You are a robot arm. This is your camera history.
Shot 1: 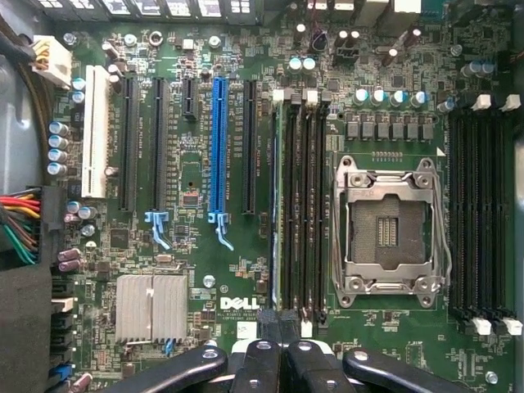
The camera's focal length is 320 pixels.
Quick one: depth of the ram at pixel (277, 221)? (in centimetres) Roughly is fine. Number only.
20
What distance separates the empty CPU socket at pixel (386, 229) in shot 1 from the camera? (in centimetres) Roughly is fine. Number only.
22
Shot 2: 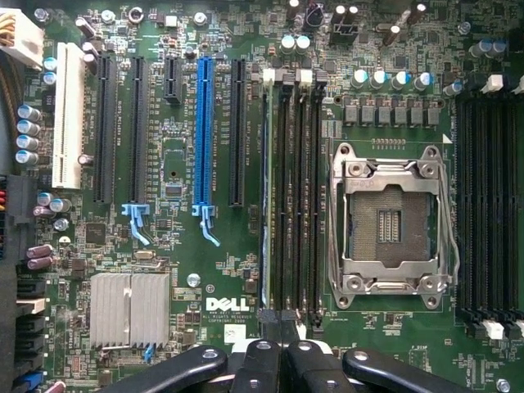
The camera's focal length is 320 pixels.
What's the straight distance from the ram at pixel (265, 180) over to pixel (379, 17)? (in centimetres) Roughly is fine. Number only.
13
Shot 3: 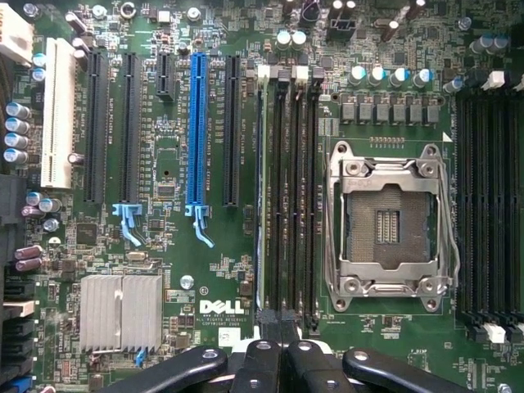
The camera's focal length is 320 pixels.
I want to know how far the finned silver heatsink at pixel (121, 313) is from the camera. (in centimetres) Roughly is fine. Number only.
19
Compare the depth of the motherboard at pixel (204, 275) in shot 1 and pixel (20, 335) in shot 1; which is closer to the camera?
pixel (20, 335) in shot 1
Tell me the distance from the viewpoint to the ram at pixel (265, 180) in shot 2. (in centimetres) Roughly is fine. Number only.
19
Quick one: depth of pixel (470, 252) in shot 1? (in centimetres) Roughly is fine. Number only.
22
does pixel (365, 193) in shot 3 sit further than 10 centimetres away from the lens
Yes.
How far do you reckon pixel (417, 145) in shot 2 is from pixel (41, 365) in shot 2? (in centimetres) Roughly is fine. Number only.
28
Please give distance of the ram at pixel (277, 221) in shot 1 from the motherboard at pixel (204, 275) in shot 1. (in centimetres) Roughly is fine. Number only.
7
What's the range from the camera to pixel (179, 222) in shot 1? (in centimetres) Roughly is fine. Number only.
22
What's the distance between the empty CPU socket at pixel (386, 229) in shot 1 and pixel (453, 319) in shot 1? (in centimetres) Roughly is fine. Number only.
8
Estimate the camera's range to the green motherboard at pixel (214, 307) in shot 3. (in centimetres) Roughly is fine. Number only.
20
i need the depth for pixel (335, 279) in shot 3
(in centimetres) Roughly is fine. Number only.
20
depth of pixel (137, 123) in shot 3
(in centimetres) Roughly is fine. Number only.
20
